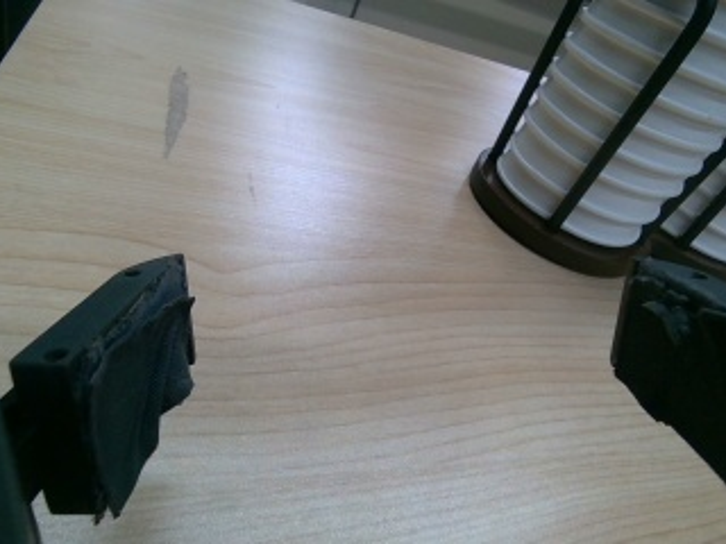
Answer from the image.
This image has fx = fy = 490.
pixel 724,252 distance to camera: 28.8 cm.
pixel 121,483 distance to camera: 7.0 cm.
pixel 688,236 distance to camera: 28.3 cm.
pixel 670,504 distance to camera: 15.9 cm.
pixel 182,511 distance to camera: 10.9 cm.
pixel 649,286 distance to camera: 9.2 cm.
